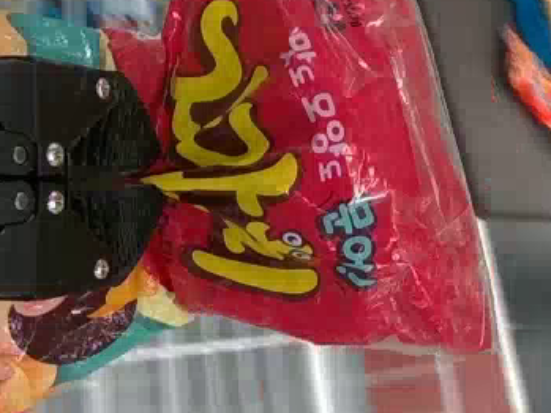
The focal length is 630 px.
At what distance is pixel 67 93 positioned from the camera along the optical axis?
14.1 centimetres

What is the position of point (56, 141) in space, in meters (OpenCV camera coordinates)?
(-0.045, -0.014, 0.138)

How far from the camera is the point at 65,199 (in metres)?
0.143

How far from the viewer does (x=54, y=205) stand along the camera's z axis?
13.9cm

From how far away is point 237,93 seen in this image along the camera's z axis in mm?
173

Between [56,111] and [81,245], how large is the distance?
3.0 cm

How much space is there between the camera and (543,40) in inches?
52.62

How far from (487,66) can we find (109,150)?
1178 millimetres

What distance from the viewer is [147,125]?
0.572 feet

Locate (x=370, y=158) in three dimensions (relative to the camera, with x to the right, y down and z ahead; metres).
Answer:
(0.025, -0.013, 0.160)

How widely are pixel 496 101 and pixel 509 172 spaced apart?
0.155 m

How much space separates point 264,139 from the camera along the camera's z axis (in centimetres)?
17.2

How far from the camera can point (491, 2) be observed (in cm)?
132.6

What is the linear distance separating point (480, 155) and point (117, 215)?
1.000 meters

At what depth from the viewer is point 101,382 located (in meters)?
0.628

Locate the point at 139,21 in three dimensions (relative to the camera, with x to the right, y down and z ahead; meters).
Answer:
(-0.096, -0.134, 0.459)

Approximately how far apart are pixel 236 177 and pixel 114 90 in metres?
0.037
